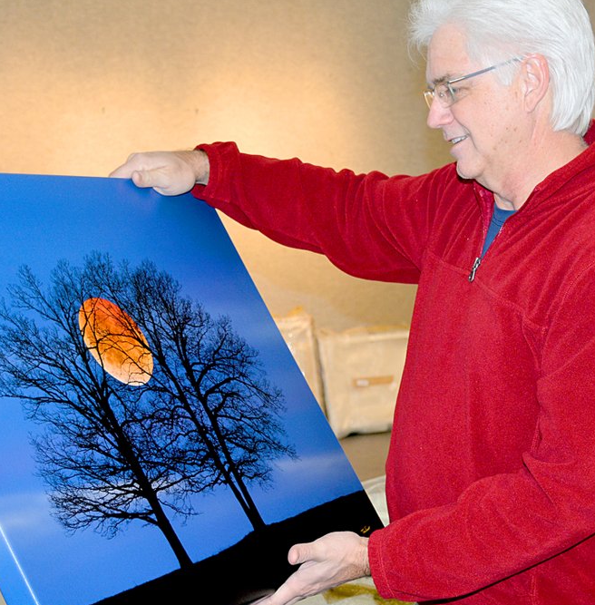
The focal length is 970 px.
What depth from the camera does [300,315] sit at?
204 inches

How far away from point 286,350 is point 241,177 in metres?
0.29

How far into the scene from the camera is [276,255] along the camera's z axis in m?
5.53

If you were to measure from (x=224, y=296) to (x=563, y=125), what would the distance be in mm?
585

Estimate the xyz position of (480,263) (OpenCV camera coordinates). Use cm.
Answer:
(23, -5, 124)

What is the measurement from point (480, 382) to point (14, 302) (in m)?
0.58

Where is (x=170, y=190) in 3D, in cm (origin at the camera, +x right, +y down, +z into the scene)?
(-20, -17, 151)

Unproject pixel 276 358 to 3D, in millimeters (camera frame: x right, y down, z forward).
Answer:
(-34, 90, 1542)

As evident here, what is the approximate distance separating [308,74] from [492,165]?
4450mm

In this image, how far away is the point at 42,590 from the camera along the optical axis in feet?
3.32

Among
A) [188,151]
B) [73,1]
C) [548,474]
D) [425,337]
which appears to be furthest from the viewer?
[73,1]

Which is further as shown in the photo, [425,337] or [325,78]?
[325,78]

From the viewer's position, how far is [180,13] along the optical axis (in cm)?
514

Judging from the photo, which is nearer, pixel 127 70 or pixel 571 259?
pixel 571 259

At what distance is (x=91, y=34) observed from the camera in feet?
16.2

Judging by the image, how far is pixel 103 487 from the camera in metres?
1.15

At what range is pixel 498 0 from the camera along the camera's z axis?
1.17 meters

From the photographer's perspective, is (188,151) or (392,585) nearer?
(392,585)

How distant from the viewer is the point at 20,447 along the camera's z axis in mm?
1073

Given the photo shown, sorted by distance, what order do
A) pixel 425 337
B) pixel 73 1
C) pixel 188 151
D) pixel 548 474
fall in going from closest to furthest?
pixel 548 474 → pixel 425 337 → pixel 188 151 → pixel 73 1

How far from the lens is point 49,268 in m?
1.25

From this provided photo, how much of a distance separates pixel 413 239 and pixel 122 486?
589 millimetres

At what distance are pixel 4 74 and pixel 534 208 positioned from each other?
161 inches
